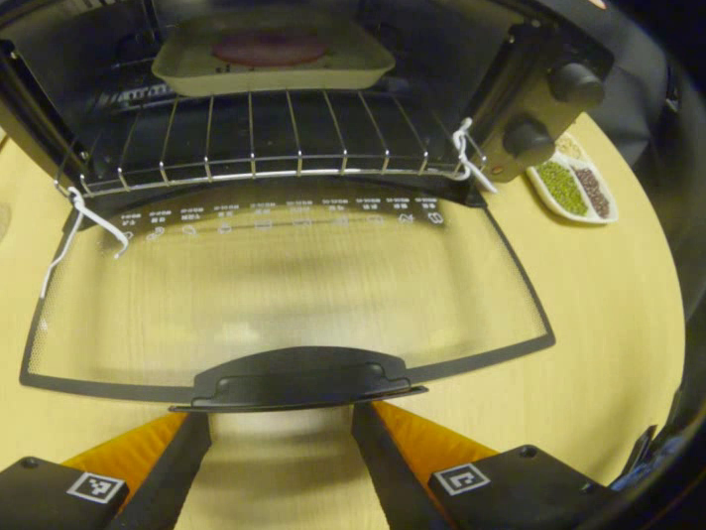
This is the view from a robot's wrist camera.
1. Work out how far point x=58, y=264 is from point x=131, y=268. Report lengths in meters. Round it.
Around 0.07 m
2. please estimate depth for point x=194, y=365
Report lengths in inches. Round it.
Around 6 in
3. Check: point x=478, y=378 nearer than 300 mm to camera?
Yep
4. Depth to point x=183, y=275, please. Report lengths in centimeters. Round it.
Around 17 cm
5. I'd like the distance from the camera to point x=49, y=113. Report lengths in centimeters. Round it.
Around 9 cm
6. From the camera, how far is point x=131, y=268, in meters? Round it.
Around 0.16 m
